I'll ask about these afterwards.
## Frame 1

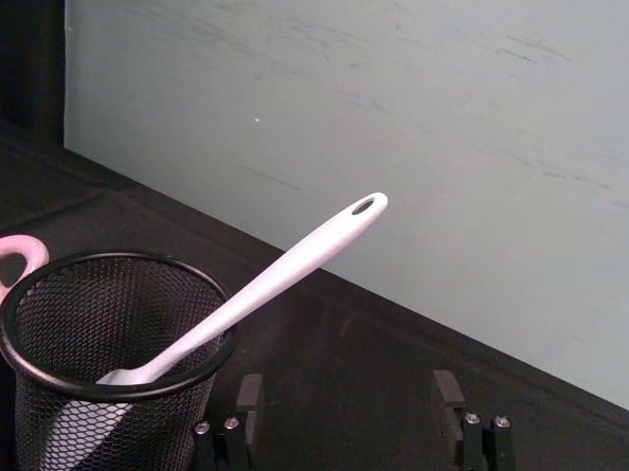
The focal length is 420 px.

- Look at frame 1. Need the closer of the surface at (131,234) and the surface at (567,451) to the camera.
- the surface at (567,451)
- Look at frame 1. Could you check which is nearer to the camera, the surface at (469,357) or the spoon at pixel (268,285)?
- the spoon at pixel (268,285)
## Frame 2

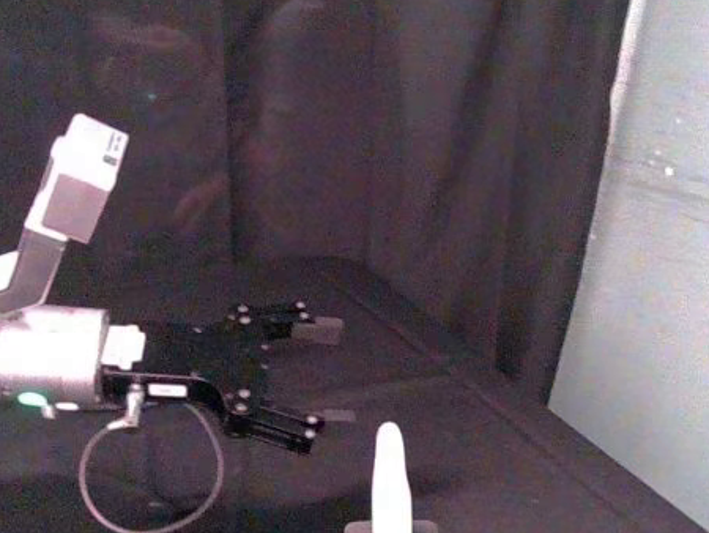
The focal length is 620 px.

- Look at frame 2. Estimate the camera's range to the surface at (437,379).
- 0.616 m
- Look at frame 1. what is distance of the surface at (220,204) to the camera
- 0.829 m
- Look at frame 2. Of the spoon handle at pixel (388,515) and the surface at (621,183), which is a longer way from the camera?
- the surface at (621,183)
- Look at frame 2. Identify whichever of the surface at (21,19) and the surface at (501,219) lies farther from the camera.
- the surface at (501,219)
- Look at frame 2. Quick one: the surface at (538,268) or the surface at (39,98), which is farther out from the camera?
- the surface at (538,268)
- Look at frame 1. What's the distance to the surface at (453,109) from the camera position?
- 0.634 m
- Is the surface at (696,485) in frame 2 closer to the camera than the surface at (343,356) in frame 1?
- nope
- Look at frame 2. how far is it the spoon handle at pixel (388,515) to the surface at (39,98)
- 0.715 m
